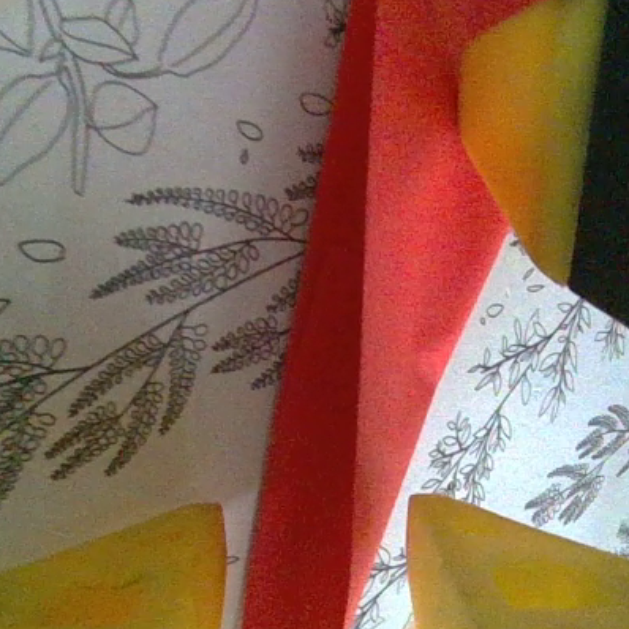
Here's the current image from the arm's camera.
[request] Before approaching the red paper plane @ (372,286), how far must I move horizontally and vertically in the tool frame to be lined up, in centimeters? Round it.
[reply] Right: 1 centimeter, up: 3 centimeters.
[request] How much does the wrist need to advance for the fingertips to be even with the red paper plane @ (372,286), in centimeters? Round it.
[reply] ~3 centimeters.
